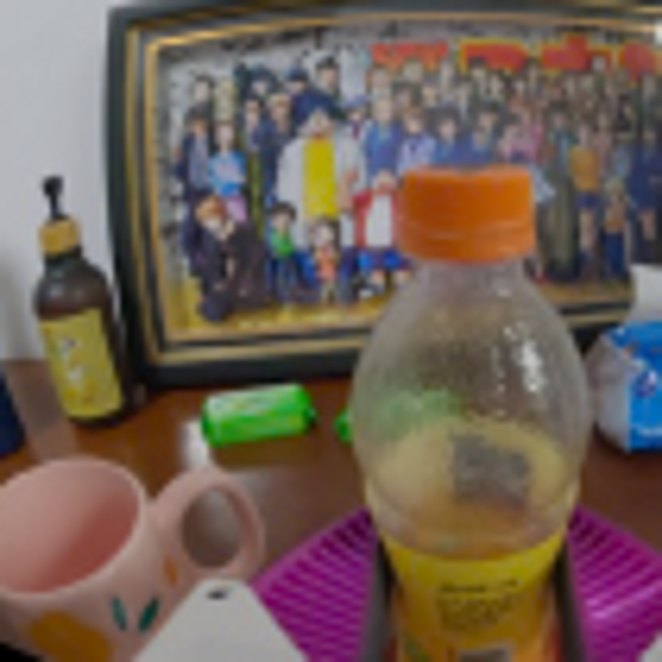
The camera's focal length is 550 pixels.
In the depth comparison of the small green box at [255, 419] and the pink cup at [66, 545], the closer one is the pink cup.
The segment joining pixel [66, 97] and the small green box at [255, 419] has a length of 40.1 cm.
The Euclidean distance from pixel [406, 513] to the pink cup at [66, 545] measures 21.2 cm.
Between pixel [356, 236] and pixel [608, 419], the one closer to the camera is pixel [608, 419].
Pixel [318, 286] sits 48.4 cm from the camera.
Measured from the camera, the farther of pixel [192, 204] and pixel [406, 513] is pixel [192, 204].
